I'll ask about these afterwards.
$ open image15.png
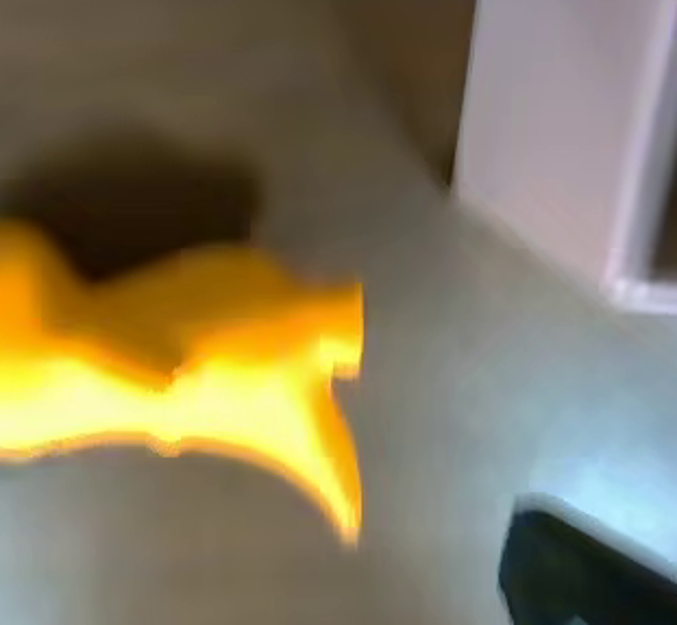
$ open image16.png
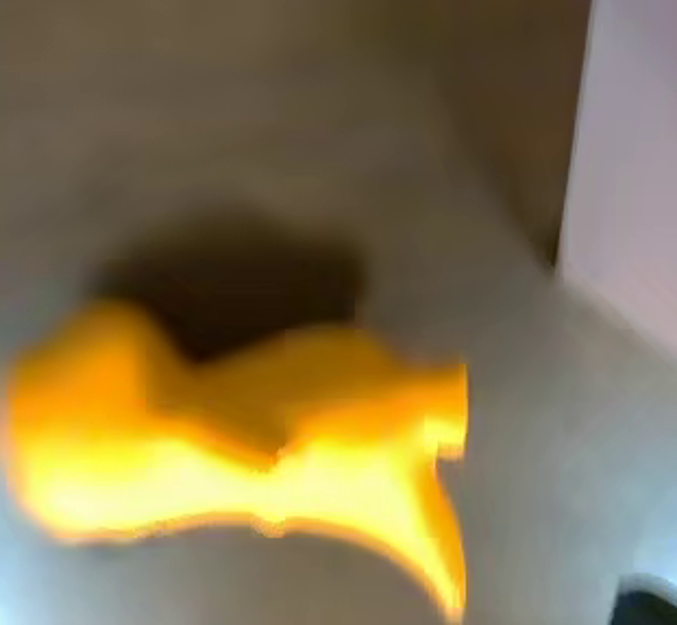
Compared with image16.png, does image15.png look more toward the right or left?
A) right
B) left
A
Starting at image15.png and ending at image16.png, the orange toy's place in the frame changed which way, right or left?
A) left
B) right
B
